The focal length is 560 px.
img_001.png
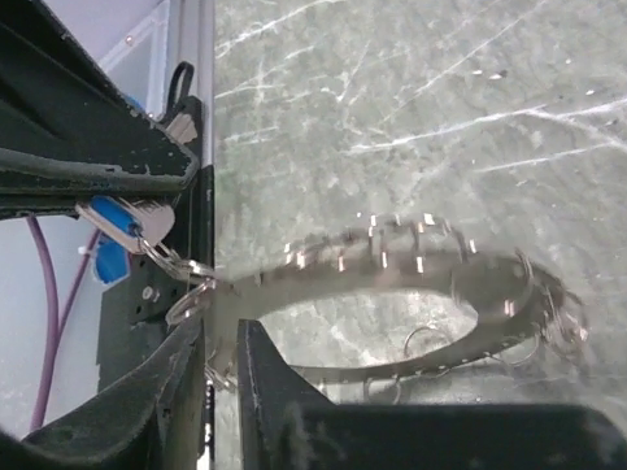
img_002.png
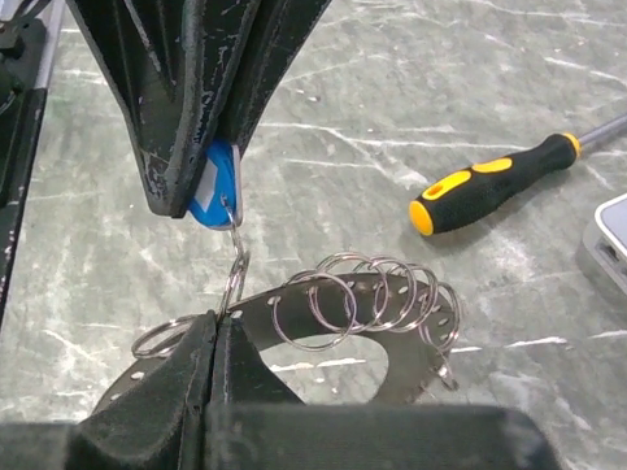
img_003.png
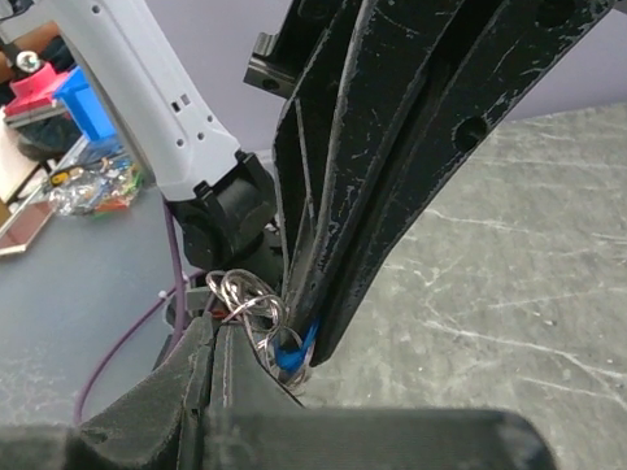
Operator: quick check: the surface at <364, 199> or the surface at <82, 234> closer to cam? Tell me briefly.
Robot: Going with the surface at <364, 199>.
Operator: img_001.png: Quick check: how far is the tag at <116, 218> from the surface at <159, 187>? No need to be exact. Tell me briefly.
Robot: Just about 14 mm.
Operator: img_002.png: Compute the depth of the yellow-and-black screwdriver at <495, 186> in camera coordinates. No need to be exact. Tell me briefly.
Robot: It's roughly 318 mm from the lens.
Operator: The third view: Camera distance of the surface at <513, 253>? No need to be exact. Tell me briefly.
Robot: 514 mm, roughly.
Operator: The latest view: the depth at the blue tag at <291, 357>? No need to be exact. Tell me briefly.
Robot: Depth: 164 mm.
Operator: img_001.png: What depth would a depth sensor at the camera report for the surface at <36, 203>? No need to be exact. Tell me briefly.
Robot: It's roughly 128 mm from the lens.
